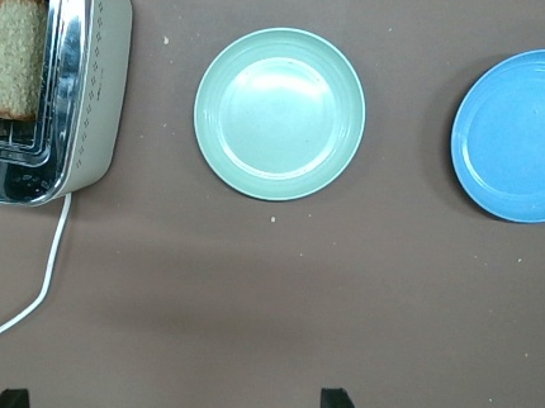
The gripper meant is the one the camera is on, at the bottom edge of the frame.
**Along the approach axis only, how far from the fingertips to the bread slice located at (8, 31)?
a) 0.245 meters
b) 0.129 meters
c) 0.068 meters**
a) 0.245 meters

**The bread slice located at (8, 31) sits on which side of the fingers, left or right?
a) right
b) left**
b) left

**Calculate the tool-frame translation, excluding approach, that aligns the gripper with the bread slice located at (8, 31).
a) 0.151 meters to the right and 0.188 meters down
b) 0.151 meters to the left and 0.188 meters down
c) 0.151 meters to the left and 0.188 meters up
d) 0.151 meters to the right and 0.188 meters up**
c) 0.151 meters to the left and 0.188 meters up

